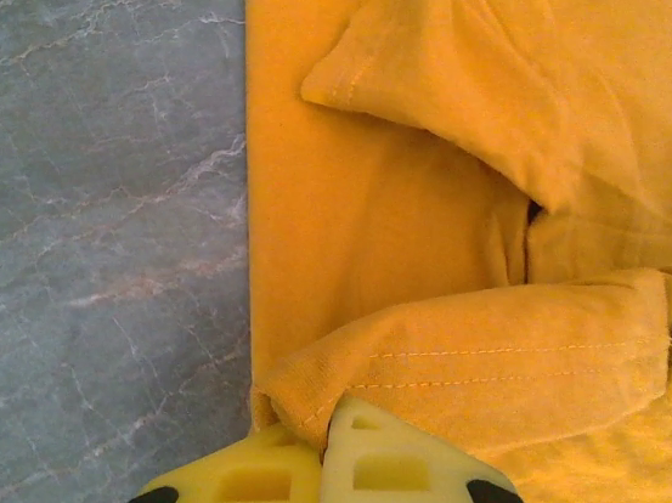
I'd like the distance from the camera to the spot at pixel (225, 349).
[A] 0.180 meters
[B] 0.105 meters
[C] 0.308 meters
A
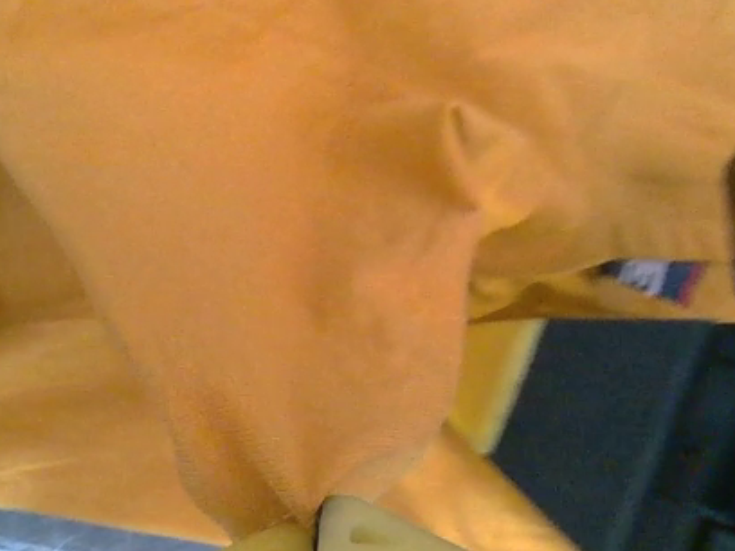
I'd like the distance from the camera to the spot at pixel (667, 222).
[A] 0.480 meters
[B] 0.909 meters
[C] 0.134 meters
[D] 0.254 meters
D
